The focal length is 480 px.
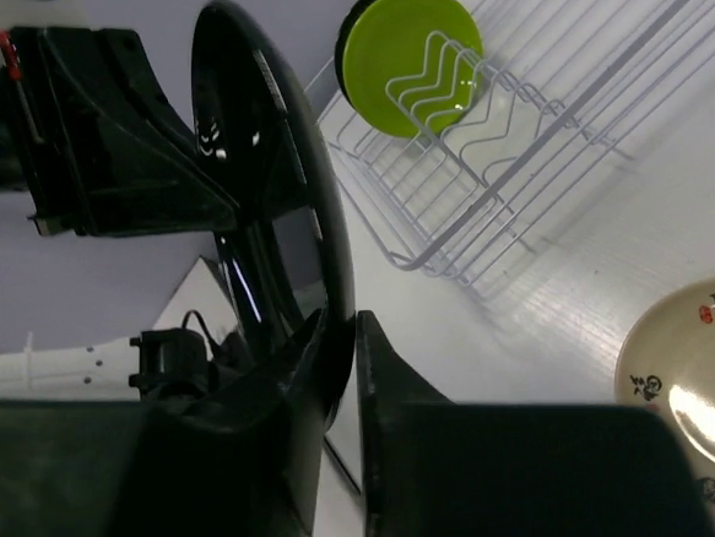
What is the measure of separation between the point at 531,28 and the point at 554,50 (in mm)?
53

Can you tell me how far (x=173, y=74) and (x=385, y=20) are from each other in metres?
0.338

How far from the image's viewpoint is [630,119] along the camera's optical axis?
16.09 inches

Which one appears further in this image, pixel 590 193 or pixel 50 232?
pixel 590 193

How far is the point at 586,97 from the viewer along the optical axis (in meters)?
0.431

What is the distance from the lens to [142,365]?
484mm

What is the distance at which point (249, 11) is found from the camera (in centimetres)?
67.1

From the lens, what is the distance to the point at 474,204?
0.465m

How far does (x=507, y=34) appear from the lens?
1.778 feet

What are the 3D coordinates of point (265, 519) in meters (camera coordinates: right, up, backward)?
(-0.013, -0.035, -0.067)

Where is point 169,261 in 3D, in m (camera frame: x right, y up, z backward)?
(-0.308, 0.011, -0.792)

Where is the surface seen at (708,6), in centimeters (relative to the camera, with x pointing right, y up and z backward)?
(29.9, 22.3, -39.9)

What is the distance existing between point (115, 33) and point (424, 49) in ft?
1.124

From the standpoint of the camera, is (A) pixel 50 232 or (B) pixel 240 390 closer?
(B) pixel 240 390

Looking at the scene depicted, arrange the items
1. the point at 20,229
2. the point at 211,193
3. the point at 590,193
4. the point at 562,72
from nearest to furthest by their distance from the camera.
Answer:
the point at 211,193, the point at 590,193, the point at 562,72, the point at 20,229

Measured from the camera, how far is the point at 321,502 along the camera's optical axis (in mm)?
468

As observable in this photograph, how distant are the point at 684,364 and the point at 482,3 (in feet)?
1.596

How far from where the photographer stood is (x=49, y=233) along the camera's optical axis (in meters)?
0.237

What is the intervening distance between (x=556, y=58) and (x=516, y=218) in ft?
0.595

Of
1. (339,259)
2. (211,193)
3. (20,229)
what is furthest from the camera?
(20,229)

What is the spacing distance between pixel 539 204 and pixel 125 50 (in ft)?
1.144

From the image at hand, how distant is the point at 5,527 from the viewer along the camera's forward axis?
0.030 m

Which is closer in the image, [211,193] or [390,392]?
[390,392]
